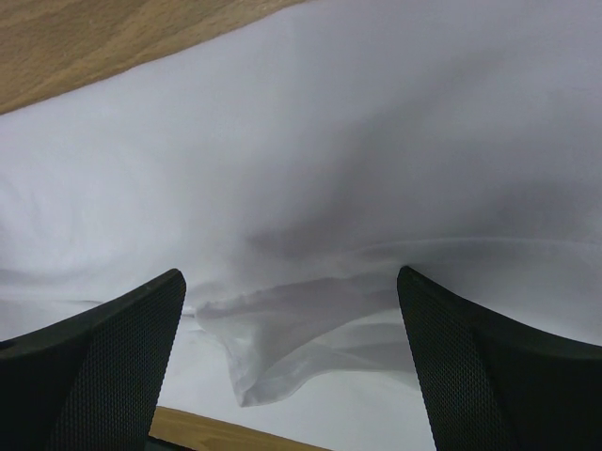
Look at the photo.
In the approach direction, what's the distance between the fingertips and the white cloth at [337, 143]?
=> 3.3 cm.
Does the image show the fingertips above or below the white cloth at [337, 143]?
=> Below.
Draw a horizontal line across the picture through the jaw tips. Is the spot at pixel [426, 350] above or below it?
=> Below.
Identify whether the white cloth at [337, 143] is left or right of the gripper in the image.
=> Right.
